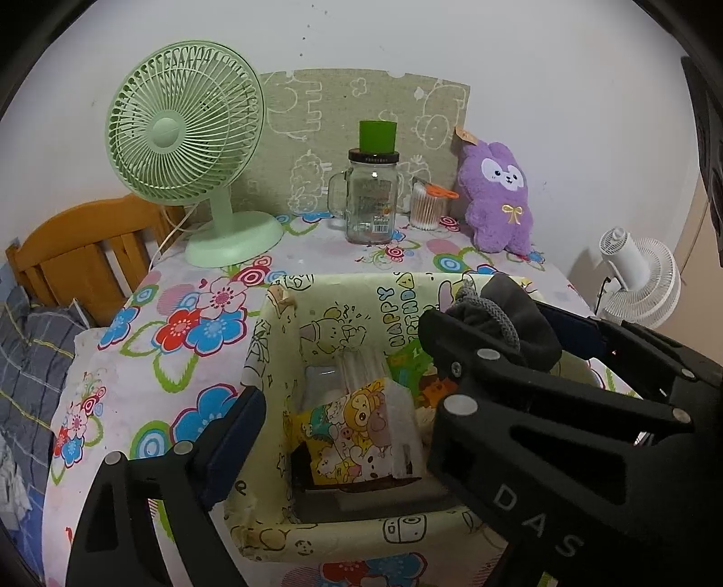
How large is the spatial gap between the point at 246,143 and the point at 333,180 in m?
0.235

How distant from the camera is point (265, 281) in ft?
1.114

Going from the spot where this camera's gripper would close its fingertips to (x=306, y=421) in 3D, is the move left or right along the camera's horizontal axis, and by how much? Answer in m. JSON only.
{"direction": "left", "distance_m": 0.033}

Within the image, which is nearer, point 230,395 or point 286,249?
point 230,395

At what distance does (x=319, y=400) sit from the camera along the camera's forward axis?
211mm

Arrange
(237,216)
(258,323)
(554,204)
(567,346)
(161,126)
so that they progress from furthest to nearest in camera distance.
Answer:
(554,204) → (237,216) → (161,126) → (258,323) → (567,346)

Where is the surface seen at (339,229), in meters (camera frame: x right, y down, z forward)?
(-0.043, -0.147, 0.457)

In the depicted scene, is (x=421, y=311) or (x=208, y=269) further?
(x=208, y=269)

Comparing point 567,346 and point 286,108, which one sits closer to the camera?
point 567,346

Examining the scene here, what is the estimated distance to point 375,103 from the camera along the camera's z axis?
38.0 cm

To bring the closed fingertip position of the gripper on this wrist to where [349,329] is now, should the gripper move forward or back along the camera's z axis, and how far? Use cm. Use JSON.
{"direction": "forward", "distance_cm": 7.1}

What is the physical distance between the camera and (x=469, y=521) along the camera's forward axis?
75 mm

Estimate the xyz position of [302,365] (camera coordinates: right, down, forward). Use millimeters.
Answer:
(-48, 39, 210)

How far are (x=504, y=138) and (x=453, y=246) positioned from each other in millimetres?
276

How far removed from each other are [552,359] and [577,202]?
2.232 ft

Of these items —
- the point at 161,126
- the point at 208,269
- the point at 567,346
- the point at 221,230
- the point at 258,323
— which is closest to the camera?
the point at 567,346

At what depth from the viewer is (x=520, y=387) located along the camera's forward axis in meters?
0.063

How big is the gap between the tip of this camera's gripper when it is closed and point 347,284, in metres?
0.075

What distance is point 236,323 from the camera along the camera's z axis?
282 millimetres

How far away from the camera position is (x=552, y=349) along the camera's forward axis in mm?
107

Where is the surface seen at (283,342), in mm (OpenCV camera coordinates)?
(-51, 17, 170)

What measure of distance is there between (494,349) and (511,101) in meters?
0.570

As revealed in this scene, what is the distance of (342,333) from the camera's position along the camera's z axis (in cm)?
20.3

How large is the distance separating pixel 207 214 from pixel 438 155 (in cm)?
46.9

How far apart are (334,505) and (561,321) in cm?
17.7

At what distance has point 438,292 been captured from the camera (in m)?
0.191

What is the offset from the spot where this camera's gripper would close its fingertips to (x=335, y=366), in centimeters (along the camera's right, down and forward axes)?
(-2.4, 0.7, 9.7)
